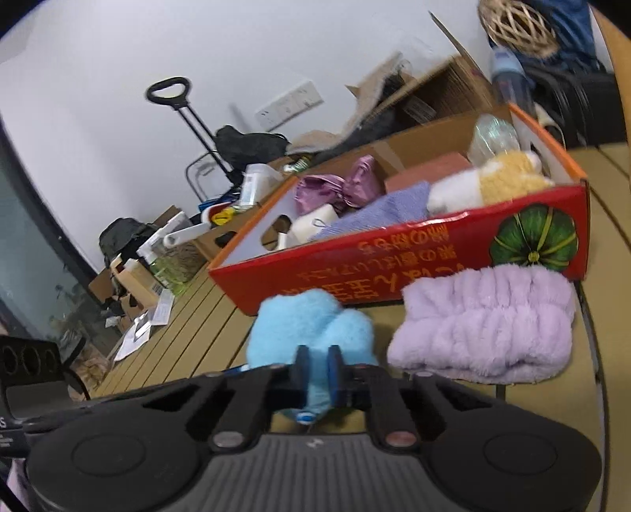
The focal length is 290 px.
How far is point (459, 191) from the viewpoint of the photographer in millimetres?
198

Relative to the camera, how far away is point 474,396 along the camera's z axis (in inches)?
2.81

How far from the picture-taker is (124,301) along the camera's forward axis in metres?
0.942

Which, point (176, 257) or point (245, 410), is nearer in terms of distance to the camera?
point (245, 410)

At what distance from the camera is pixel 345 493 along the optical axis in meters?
0.042

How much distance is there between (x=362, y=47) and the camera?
0.646 m

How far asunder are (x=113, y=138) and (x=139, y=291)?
126.5 centimetres

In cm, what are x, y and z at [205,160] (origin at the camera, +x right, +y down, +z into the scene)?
(-48.5, -54.3, 113.5)

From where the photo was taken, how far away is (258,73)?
806mm

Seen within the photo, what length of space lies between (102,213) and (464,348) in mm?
2081

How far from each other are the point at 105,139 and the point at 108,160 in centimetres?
14.3

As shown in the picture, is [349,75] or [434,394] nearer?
[434,394]

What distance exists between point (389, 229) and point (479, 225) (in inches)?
2.11

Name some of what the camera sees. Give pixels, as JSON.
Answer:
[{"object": "lilac fluffy band", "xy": [485, 333]}]

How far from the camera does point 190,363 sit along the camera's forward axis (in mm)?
317

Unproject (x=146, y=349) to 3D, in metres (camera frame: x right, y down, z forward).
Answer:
(-0.295, 0.112, 0.440)

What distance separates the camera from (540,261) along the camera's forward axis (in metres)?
0.134

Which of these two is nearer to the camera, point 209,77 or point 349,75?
point 349,75
